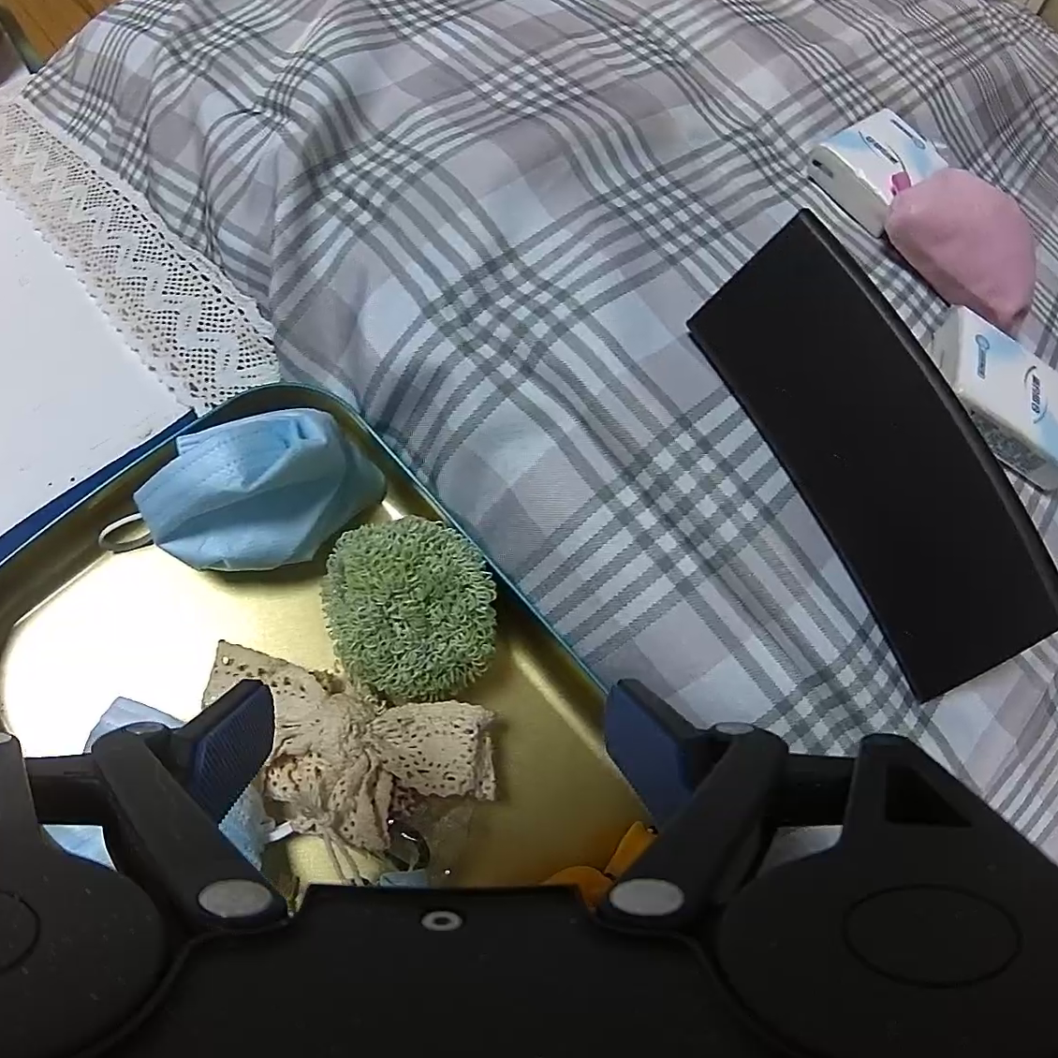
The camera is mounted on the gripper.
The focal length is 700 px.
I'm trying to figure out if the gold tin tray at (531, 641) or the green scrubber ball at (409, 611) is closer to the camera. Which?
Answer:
the green scrubber ball
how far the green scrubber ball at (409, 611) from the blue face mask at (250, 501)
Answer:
6.6 cm
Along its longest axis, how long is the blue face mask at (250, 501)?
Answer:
9.1 cm
